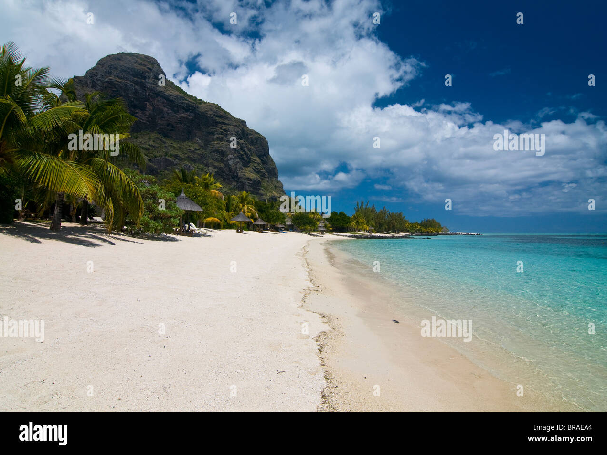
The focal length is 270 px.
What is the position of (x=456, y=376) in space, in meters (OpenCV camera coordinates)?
(2.48, 2.41, 4.42)

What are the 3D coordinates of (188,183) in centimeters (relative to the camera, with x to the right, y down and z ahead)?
(-1579, -602, 3785)

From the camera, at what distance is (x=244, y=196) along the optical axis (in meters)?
54.7

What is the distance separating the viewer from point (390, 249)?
3750 cm

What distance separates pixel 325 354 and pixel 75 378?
320 centimetres

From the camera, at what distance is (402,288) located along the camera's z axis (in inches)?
458

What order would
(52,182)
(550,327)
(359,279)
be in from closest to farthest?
(550,327) → (52,182) → (359,279)

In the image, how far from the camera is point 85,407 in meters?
2.58

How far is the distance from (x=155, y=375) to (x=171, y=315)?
2014mm

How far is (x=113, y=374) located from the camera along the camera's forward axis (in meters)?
3.16

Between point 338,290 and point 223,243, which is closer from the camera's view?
point 338,290

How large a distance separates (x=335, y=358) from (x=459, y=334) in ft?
12.9

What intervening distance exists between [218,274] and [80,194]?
19.2 ft

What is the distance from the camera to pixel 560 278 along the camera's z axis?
1641 cm

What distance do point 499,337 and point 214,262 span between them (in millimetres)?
9721

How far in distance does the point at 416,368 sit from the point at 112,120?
596 inches

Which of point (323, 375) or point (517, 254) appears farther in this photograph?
point (517, 254)

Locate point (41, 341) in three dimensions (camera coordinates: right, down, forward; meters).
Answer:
(-3.49, 1.52, 3.69)

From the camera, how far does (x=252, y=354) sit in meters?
4.10

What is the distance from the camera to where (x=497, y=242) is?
72.9m

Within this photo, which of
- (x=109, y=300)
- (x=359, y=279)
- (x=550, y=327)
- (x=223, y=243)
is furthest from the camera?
(x=223, y=243)

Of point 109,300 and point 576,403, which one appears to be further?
point 109,300

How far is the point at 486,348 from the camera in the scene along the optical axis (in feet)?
19.2
